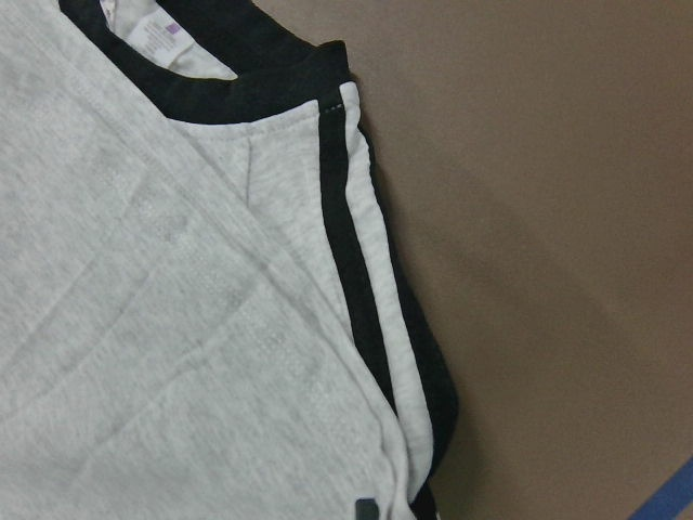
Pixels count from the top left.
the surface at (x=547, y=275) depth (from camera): 7.5 in
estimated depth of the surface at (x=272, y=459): 7.5 in
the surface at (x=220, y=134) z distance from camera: 8.6 in
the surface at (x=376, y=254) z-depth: 7.9 in
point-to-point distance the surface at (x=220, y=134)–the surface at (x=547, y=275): 5.8 in
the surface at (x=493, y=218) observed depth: 7.7 in
